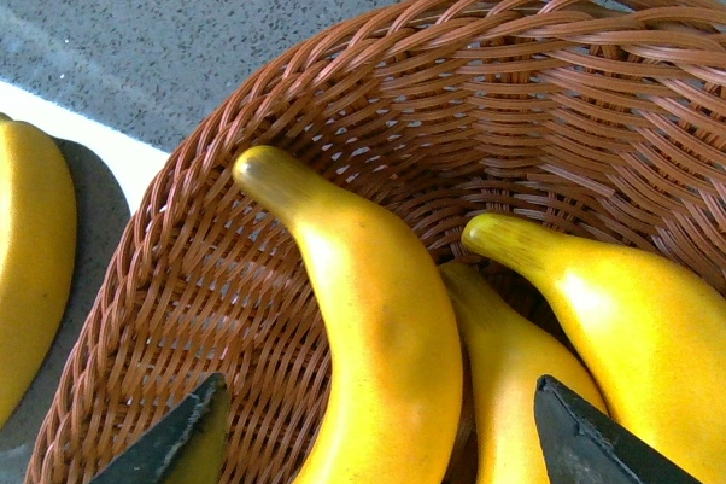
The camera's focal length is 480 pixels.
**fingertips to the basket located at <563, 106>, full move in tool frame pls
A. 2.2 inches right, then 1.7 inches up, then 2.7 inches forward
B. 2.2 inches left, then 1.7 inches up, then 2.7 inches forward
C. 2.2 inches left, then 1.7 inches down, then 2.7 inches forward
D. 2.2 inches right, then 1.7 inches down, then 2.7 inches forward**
A

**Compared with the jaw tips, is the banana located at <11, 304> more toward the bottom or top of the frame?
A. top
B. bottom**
A

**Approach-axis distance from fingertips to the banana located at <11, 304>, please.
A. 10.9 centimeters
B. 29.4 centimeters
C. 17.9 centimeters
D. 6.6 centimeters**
A

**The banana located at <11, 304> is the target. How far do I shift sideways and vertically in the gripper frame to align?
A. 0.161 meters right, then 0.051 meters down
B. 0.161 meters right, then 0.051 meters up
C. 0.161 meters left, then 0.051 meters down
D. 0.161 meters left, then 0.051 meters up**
C

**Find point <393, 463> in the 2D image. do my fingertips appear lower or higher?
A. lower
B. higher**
B

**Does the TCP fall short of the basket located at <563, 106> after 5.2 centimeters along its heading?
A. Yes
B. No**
A

